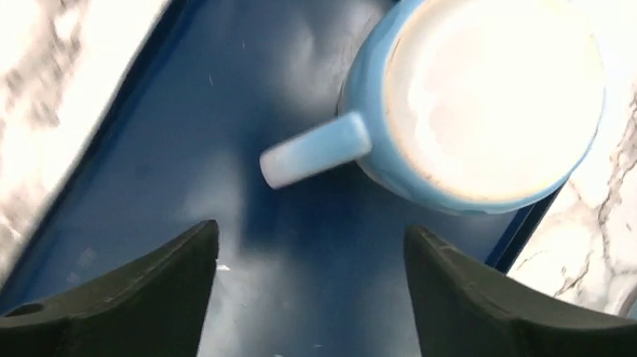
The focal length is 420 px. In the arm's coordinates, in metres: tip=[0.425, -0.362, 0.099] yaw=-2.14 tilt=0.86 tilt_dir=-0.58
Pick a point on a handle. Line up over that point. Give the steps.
Handle: pixel (340, 140)
Going straight down, the gripper lands at: (314, 210)
Offset right in the image ~ 0.011 m
Offset up in the image ~ 0.032 m
Image right, in the arm's axes = (cos(yaw), sin(yaw)) = (cos(-2.14), sin(-2.14)) = (-0.539, -0.842)
Image up, in the arm's axes = (-sin(yaw), cos(yaw)) = (0.842, -0.539)
Move = offset right * image right + offset up * image up = 0.011 * (-0.539, -0.842) + 0.032 * (0.842, -0.539) = (0.021, -0.027) m
Goal = tip + move = (0.425, -0.362) + (0.021, -0.027) = (0.446, -0.389) m
Distance to move = sqrt(0.021**2 + (-0.027)**2) = 0.034 m
Lined up to begin with (within 0.02 m)? 0.034 >= 0.02, so no
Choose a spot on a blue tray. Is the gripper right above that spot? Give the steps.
Blue tray: pixel (309, 347)
Going straight down, the gripper lands at: (314, 210)
Offset right in the image ~ -0.003 m
Offset up in the image ~ -0.075 m
Image right, in the arm's axes = (cos(yaw), sin(yaw)) = (cos(-2.14), sin(-2.14)) = (-0.539, -0.842)
Image up, in the arm's axes = (-sin(yaw), cos(yaw)) = (0.842, -0.539)
Move = offset right * image right + offset up * image up = -0.003 * (-0.539, -0.842) + (-0.075) * (0.842, -0.539) = (-0.062, 0.043) m
Goal = tip + move = (0.425, -0.362) + (-0.062, 0.043) = (0.363, -0.319) m
Distance to move = sqrt((-0.062)**2 + 0.043**2) = 0.075 m
Lined up (within 0.02 m)? 0.075 >= 0.02, so no
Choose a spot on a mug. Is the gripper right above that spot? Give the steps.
Mug: pixel (470, 110)
Going straight down, the gripper lands at: (314, 210)
Offset right in the image ~ 0.050 m
Offset up in the image ~ 0.040 m
Image right, in the arm's axes = (cos(yaw), sin(yaw)) = (cos(-2.14), sin(-2.14)) = (-0.539, -0.842)
Image up, in the arm's axes = (-sin(yaw), cos(yaw)) = (0.842, -0.539)
Move = offset right * image right + offset up * image up = 0.050 * (-0.539, -0.842) + 0.040 * (0.842, -0.539) = (0.007, -0.064) m
Goal = tip + move = (0.425, -0.362) + (0.007, -0.064) = (0.432, -0.426) m
Distance to move = sqrt(0.007**2 + (-0.064)**2) = 0.064 m
Lined up (within 0.02 m)? 0.064 >= 0.02, so no
